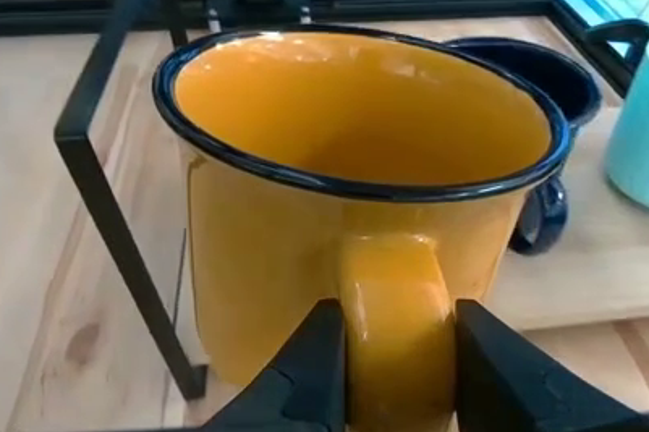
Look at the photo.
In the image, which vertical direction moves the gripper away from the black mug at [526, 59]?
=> Down.
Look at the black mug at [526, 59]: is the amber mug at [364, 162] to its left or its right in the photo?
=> Left.
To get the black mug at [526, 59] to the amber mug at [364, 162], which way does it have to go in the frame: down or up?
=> Down.
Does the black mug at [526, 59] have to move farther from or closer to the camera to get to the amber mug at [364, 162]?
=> Closer.
